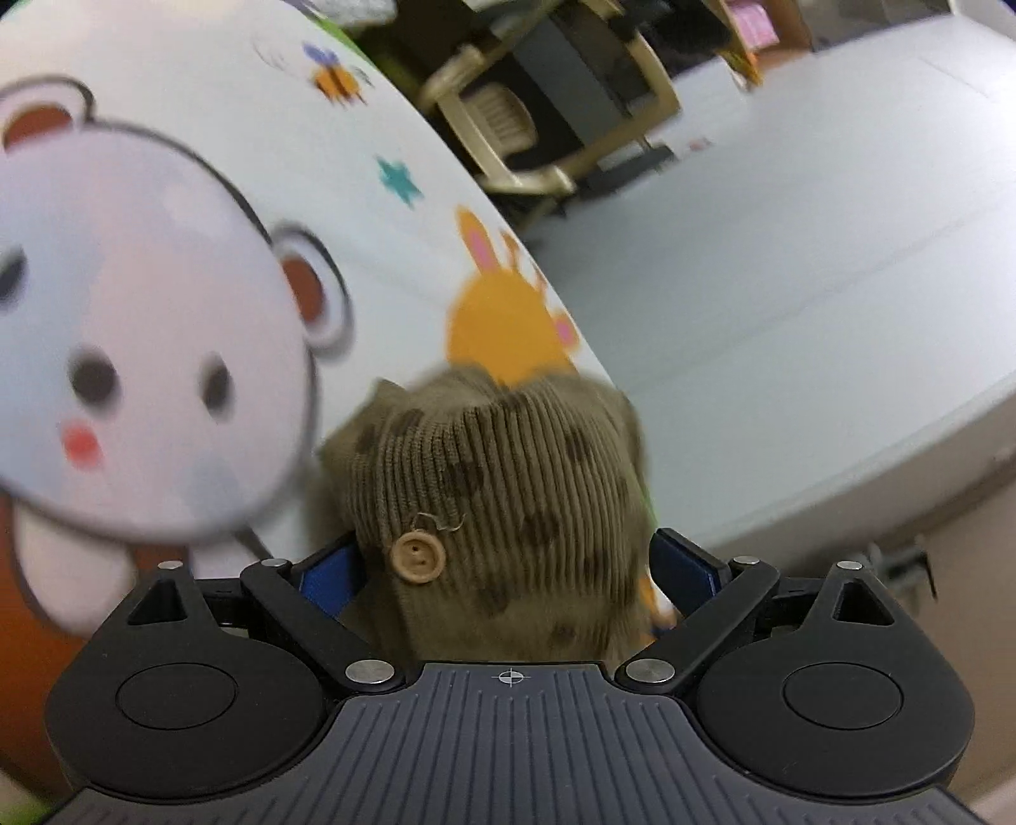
If you measured from the camera, would the beige chair located at (501,118) or the tan button located at (418,557) be closer?

the tan button

How wide does the hand have to open to take the tan button located at (418,557)?

0.6 inches

Please identify which of the brown spotted cardigan located at (501,481) and the sheet located at (190,267) is nearest the camera.

the brown spotted cardigan

